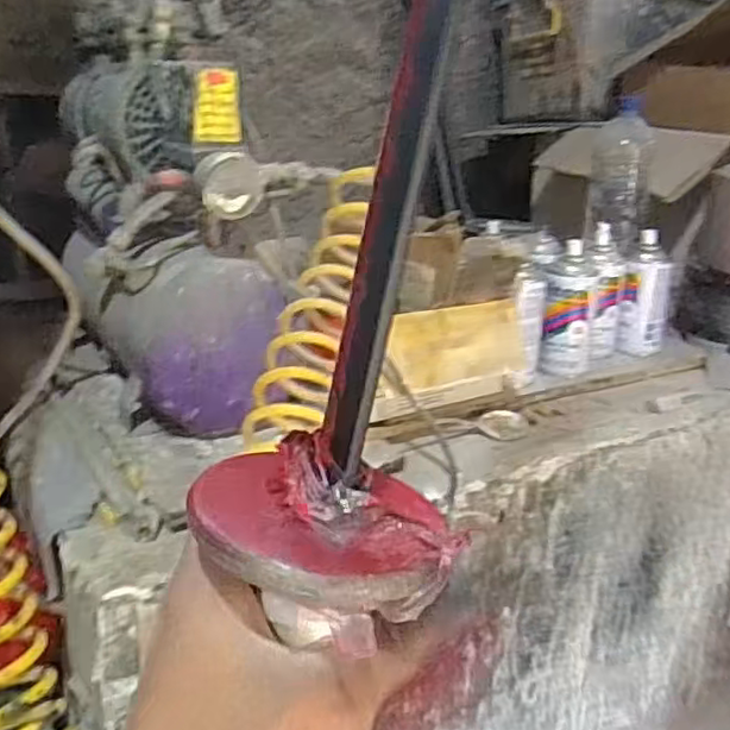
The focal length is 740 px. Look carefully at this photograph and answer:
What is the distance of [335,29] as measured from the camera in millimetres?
1315

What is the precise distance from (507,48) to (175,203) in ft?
3.313

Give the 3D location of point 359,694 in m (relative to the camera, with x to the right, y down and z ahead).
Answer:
(-0.002, 0.085, 0.196)

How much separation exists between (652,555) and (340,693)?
0.749 m

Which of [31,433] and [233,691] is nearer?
[233,691]

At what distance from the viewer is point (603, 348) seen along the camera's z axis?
3.074 feet

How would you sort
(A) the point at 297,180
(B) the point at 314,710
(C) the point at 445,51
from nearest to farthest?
(B) the point at 314,710 → (A) the point at 297,180 → (C) the point at 445,51

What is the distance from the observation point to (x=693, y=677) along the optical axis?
3.334 ft

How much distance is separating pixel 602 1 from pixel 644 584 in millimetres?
943

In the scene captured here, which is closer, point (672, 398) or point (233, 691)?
point (233, 691)

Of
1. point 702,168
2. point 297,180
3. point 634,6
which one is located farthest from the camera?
point 634,6

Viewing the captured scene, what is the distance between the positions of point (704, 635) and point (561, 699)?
270 millimetres

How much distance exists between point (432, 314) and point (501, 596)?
0.276 m

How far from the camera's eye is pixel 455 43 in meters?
1.461

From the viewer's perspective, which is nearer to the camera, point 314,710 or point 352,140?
point 314,710

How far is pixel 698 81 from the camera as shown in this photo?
1185mm

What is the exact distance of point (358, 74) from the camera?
135.9 centimetres

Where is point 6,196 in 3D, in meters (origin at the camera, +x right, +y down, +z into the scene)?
(-0.494, -0.232, 0.992)

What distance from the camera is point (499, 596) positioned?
0.721m

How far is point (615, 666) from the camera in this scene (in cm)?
88.3

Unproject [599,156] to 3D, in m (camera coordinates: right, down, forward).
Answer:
(0.336, -0.300, 1.050)

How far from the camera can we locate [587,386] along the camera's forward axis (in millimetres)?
892

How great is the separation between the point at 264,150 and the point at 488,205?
1.543ft
